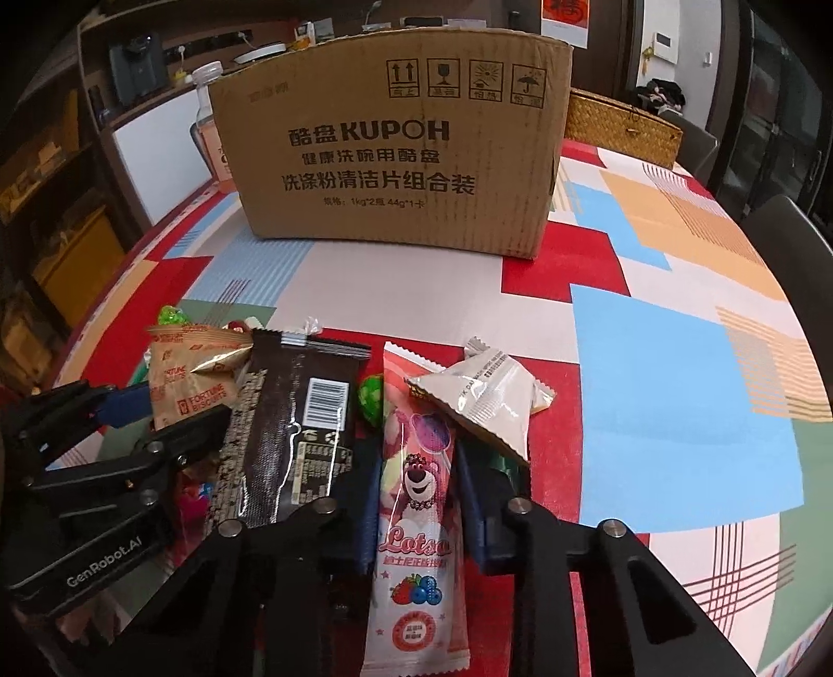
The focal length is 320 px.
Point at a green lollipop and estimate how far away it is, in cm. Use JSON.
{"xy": [371, 386], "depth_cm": 13.2}
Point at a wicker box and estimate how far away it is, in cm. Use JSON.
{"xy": [600, 121], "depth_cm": 35.9}
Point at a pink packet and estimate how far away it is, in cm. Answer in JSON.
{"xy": [417, 633], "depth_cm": 7.2}
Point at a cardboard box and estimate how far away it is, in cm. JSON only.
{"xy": [420, 135], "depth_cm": 14.7}
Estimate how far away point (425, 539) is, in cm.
9.2
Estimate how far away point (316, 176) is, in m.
0.182
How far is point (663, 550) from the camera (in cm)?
9.8
